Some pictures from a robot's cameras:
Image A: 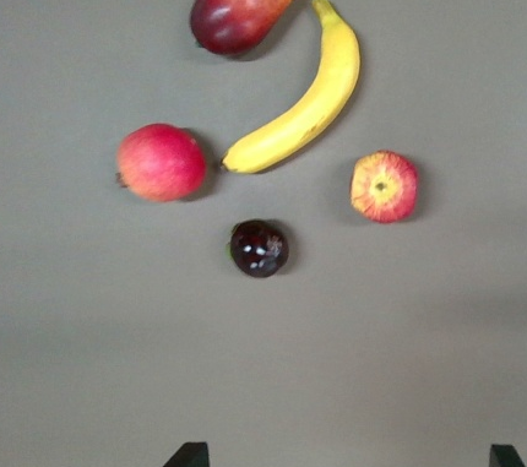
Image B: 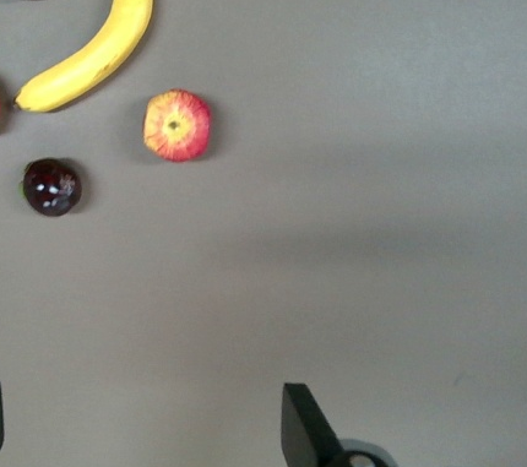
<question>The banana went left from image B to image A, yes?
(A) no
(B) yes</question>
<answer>A</answer>
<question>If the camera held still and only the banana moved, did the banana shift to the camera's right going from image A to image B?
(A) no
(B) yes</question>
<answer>A</answer>
